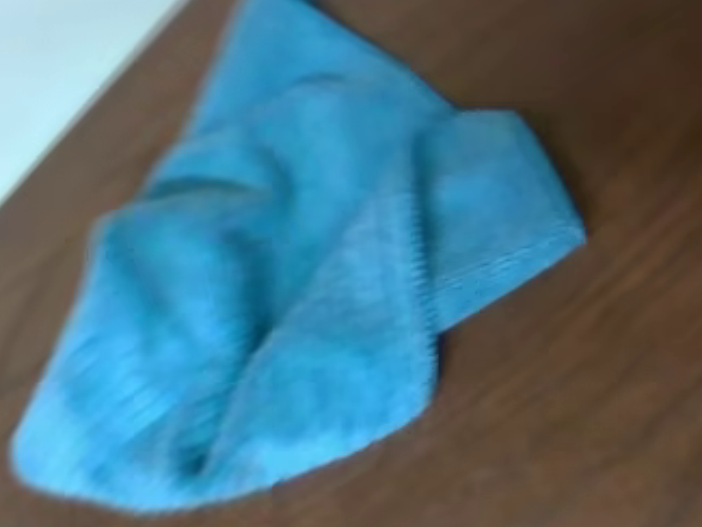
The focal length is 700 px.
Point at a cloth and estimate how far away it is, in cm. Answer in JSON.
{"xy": [351, 208], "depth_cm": 27.6}
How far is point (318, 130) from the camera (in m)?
0.29
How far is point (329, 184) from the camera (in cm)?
28.5
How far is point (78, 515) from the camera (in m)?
0.35
